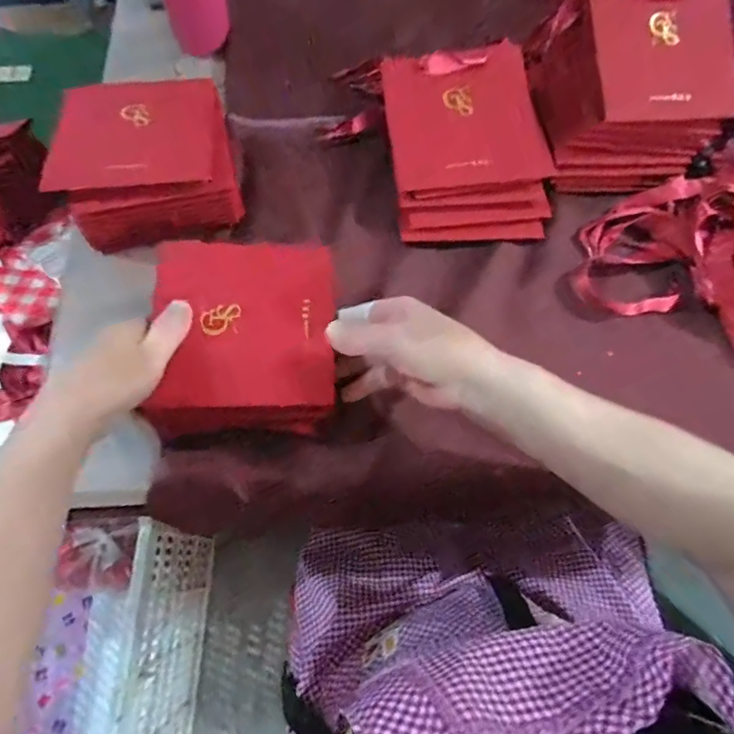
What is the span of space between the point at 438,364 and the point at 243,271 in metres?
0.18

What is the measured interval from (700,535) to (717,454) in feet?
0.17

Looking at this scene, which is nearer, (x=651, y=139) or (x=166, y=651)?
(x=651, y=139)

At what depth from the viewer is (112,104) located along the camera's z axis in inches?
17.75

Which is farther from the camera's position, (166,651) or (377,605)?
(166,651)

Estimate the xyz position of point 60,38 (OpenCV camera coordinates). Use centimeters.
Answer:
(-57.4, -61.4, 91.7)

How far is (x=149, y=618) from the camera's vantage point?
0.75m

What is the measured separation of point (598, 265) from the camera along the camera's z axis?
0.46 metres

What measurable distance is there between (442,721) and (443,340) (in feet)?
0.70

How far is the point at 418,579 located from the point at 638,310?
35.1 centimetres

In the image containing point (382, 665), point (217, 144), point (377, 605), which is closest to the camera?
point (382, 665)

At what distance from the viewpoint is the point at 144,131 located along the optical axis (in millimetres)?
452

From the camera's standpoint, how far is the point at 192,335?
0.37 m

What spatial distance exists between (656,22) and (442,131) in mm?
229

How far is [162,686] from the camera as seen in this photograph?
2.680 feet

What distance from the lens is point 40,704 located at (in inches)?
37.07

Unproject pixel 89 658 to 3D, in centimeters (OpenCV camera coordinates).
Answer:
(-56.9, 59.6, 100.4)

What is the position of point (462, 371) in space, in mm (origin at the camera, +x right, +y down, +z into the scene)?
(62, 3, 321)

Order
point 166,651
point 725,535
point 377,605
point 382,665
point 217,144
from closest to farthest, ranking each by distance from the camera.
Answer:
1. point 725,535
2. point 382,665
3. point 217,144
4. point 377,605
5. point 166,651

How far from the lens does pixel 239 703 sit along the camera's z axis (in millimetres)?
1022

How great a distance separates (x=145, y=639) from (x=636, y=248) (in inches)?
33.29

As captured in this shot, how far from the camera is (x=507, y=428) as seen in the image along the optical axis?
33.1cm

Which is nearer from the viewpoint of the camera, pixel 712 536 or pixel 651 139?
pixel 712 536
